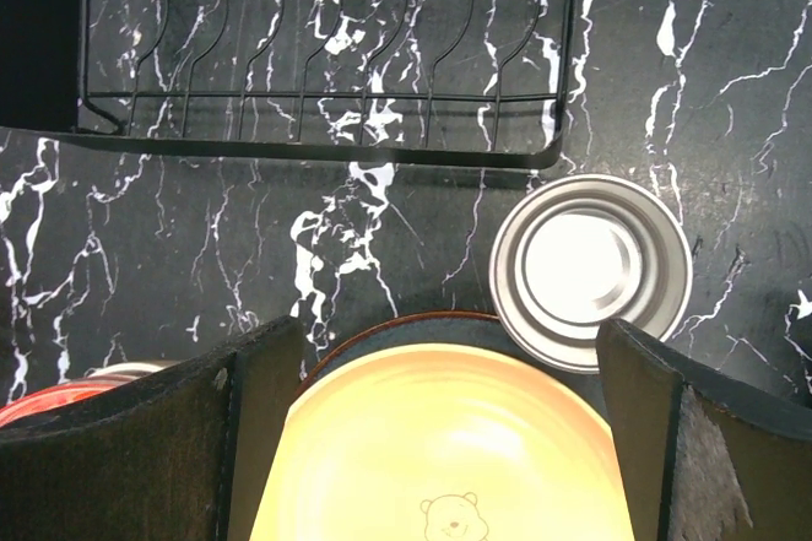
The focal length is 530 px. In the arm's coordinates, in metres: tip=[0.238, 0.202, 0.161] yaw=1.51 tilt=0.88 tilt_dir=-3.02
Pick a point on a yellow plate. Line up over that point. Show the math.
Yellow plate: pixel (445, 458)
Spot straight below the gripper: (487, 308)
Gap right in the image ≈ -0.028 m
Gap up in the image ≈ -0.078 m
Image right, in the arm's axes = (cos(yaw), sin(yaw)) = (cos(1.51), sin(1.51)) = (0.061, 0.998)
Image up, in the arm's axes = (-sin(yaw), cos(yaw)) = (-0.998, 0.061)
Move = gap right · image right + gap up · image up = -0.028 · (0.061, 0.998) + (-0.078) · (-0.998, 0.061) = (0.076, -0.033) m
Target = tip + move = (0.238, 0.202) + (0.076, -0.033) = (0.314, 0.169) m
Distance to move = √(0.076² + (-0.033)²) = 0.083 m
Lined up before the move (within 0.02 m)? 0.083 ≥ 0.02, so no
